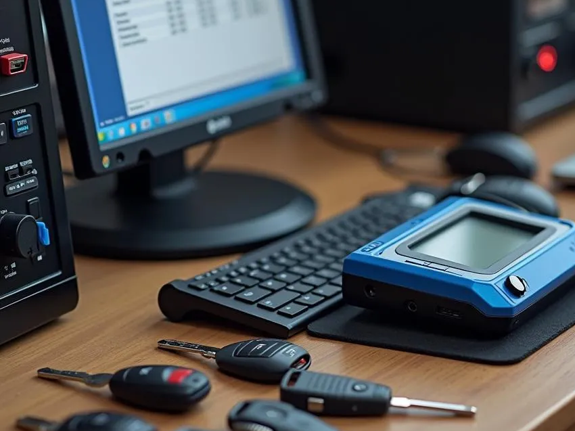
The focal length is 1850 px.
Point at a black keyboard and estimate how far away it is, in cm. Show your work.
Location: (291, 270)
Edges: (171, 319), (441, 195)
Apparent span = √((441 − 171)² + (319 − 195)²) = 297 px
Actual span ≈ 27.1 cm
Distance = focal length × actual span / apparent span = 1850 × 27.1 / 297 = 168.8 cm
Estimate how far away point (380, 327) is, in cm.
161.9
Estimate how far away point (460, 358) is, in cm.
155.7
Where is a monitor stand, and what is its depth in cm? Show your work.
Location: (182, 211)
Edges: (70, 215), (314, 207)
Apparent span = √((314 − 70)² + (215 − 207)²) = 244 px
Actual span ≈ 24.4 cm
Distance = focal length × actual span / apparent span = 1850 × 24.4 / 244 = 185.0 cm
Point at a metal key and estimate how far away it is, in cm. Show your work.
Location: (352, 396)
Edges: (281, 388), (476, 411)
Apparent span = √((476 − 281)² + (411 − 388)²) = 196 px
Actual span ≈ 15.5 cm
Distance = focal length × actual span / apparent span = 1850 × 15.5 / 196 = 146.3 cm
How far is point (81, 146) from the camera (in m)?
1.722
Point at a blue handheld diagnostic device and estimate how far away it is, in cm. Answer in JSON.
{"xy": [469, 266], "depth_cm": 161.2}
